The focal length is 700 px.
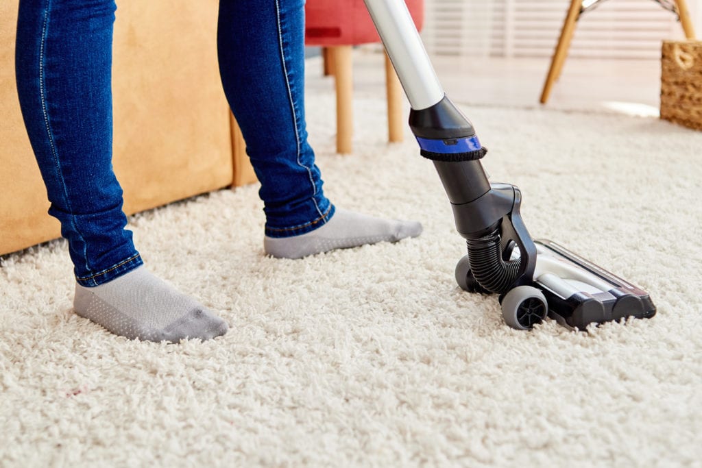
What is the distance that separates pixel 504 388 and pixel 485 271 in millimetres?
163

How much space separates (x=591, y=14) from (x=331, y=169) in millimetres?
2344

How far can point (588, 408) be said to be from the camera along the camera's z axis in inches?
23.5

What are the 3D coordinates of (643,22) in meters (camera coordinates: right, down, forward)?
(1.33, -0.97, 3.19)

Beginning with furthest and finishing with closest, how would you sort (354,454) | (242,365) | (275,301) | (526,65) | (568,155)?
(526,65) > (568,155) > (275,301) > (242,365) > (354,454)

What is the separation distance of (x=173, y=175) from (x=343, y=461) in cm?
82

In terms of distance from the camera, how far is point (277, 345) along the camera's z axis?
0.74m

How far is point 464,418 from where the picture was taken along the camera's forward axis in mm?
596

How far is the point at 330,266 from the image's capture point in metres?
0.96

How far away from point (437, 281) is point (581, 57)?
2.79 meters

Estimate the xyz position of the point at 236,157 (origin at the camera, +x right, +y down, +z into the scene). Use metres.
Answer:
(-0.22, -0.15, 1.35)

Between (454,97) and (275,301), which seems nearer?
(275,301)

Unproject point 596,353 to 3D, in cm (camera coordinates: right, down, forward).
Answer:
(24, 12, 69)

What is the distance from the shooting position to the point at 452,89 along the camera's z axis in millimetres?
2529

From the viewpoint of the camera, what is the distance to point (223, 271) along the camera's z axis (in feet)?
3.21

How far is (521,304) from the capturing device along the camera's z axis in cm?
74

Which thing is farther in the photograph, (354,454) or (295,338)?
(295,338)

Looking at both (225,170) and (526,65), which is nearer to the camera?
(225,170)

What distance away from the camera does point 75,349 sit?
29.8 inches

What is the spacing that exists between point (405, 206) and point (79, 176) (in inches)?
25.3

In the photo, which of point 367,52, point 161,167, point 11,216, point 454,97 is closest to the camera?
point 11,216

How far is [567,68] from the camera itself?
9.80ft

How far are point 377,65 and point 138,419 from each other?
284 cm
